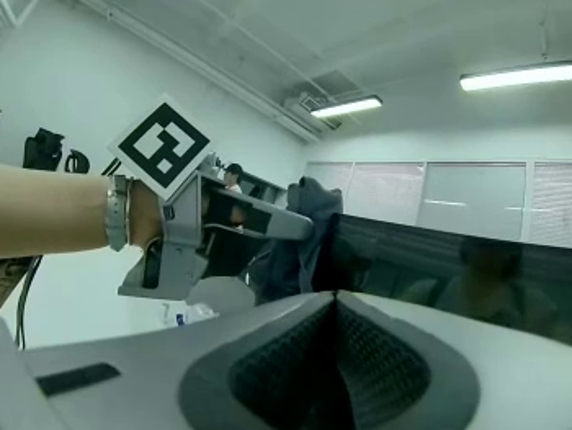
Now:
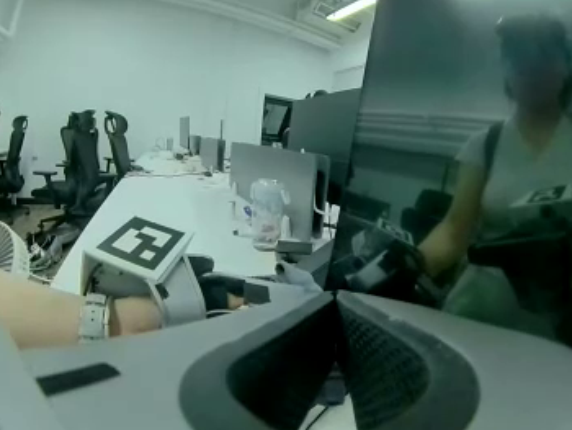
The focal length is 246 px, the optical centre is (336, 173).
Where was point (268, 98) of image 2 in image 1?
[243, 174]
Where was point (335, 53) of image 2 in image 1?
[313, 145]
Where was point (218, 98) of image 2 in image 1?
hidden
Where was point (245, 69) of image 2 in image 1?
[224, 141]
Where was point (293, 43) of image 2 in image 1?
[275, 127]
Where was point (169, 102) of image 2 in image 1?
hidden
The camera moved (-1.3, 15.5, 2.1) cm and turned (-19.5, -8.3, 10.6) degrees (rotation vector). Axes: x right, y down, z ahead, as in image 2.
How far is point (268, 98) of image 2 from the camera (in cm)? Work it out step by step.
In image 1: (243, 174)
Lens distortion: small
With the camera's turn undone = (243, 174) rotated by (19.5, 8.3, -10.6) degrees = (273, 104)
Disparity in y = 104 - 98 = 6 px, too small to triangulate
Depth by eye ~ 359.5 cm
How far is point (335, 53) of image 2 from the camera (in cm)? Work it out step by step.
In image 1: (313, 145)
Lens distortion: too large to triangulate
Depth by eye ~ 405.8 cm
